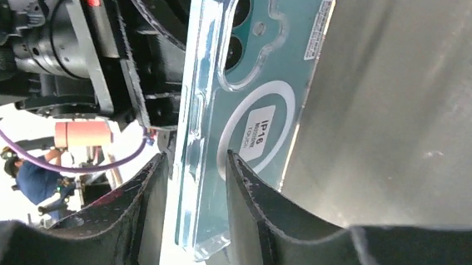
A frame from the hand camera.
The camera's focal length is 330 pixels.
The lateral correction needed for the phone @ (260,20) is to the right.
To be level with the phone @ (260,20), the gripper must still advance 1.3 inches.
